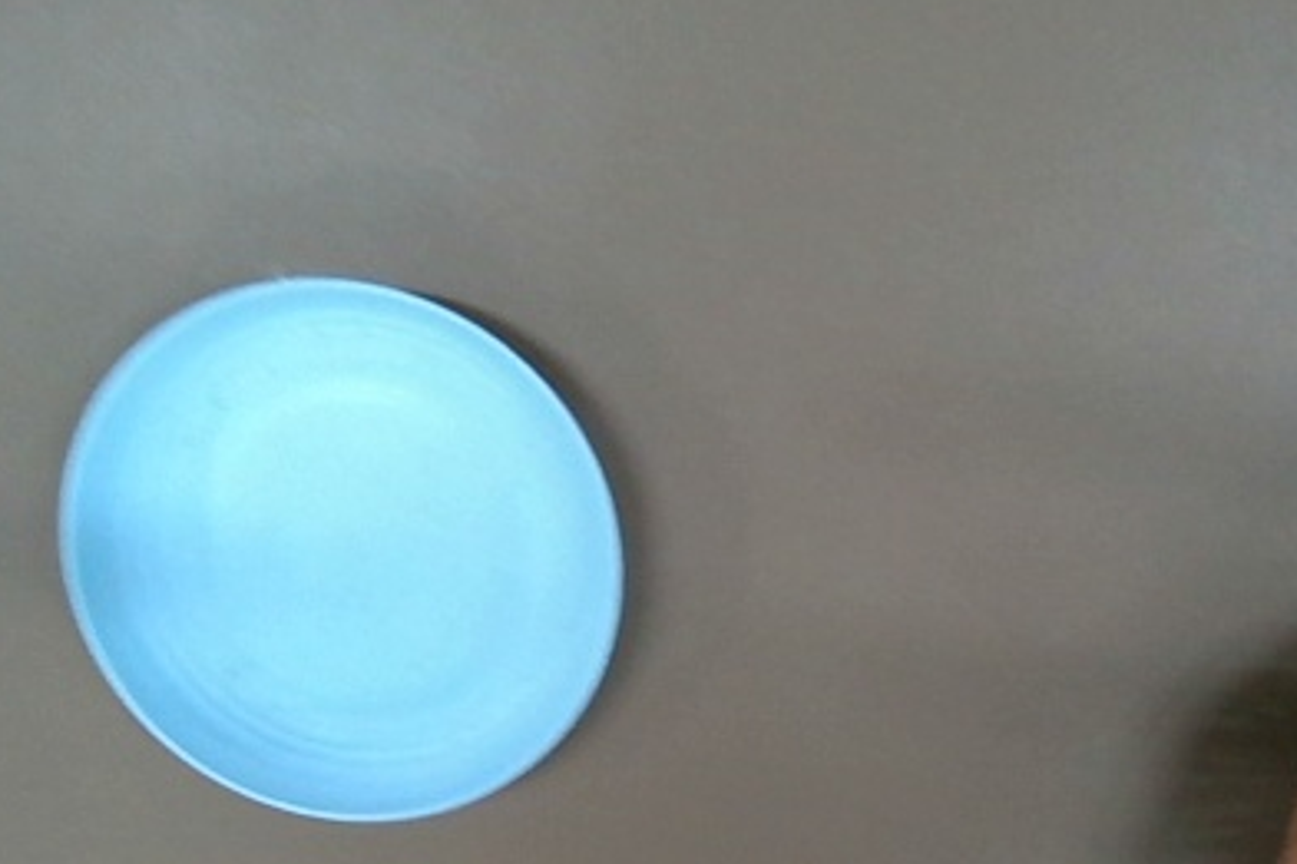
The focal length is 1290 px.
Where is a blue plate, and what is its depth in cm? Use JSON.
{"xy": [339, 534], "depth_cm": 47.5}
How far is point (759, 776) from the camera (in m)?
0.509
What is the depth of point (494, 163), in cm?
44.6
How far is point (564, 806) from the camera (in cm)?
51.1
